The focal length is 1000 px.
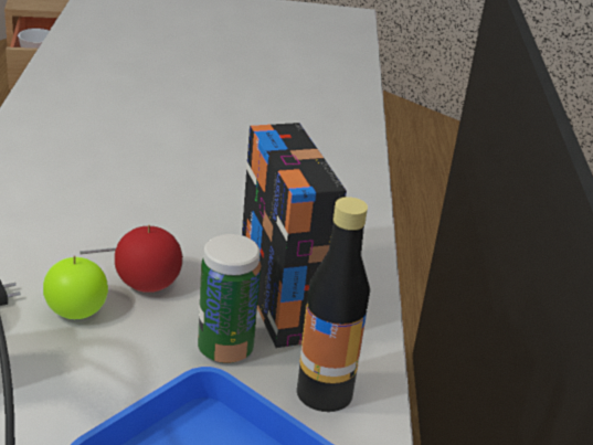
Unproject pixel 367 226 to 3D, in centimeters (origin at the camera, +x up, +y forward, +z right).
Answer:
(-0.6, 133.2, 9.4)

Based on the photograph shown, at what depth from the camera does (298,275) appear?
3.455ft

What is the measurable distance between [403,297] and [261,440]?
178.6 cm

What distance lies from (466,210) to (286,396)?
103.9 centimetres

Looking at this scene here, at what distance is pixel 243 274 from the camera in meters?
1.011

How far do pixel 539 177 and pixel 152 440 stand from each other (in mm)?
750

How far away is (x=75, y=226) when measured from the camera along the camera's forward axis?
4.159ft

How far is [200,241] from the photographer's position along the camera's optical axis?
1266 mm

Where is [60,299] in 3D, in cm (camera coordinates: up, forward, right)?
(-8.3, 107.4, -25.4)

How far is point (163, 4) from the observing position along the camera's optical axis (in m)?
1.947

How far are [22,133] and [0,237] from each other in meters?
0.277

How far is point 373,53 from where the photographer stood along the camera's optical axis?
1842mm

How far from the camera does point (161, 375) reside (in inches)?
41.11

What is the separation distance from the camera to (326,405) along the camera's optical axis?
1015 mm

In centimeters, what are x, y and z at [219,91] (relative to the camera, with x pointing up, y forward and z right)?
(21.5, 164.5, -12.6)

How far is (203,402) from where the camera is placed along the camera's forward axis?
1011mm

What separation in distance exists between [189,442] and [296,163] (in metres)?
0.306
